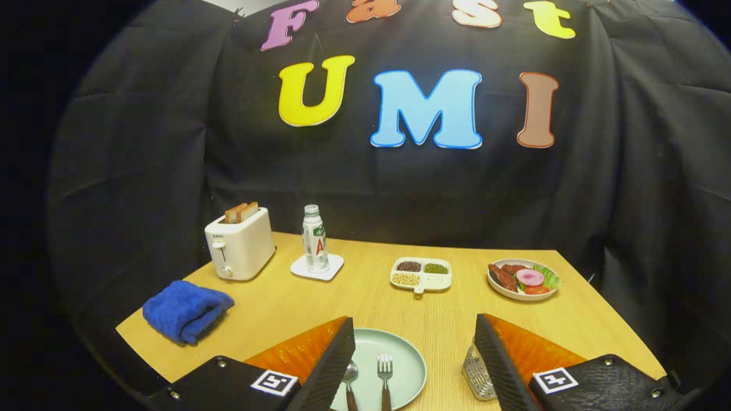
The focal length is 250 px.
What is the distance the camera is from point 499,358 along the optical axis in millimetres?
78

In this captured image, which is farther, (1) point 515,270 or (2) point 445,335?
(1) point 515,270

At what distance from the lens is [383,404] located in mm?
247

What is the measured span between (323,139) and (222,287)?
0.65 m

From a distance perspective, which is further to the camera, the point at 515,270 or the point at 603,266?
the point at 603,266

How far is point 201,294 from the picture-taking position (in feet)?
1.42

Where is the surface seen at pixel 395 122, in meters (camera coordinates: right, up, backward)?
(0.090, 0.320, -0.809)

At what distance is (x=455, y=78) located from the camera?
720mm

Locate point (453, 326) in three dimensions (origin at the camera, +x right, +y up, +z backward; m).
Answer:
(0.167, -0.279, -0.432)

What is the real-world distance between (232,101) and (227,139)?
208 mm

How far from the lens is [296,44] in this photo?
851mm

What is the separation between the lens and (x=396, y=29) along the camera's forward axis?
28.87 inches

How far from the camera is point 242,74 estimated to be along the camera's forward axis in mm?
948

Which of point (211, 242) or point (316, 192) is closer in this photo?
point (211, 242)

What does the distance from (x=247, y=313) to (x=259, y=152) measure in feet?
2.43

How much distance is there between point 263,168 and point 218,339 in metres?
0.78

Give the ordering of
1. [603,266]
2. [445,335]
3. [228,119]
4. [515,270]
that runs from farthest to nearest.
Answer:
[228,119], [603,266], [515,270], [445,335]

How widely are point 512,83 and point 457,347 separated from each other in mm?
898

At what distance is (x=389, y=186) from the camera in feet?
2.81

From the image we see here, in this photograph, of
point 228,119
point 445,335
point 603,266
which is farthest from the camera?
point 228,119

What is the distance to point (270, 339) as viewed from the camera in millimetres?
408

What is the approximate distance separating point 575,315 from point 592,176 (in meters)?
0.60

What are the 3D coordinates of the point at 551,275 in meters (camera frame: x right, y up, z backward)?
(0.490, -0.214, -0.524)
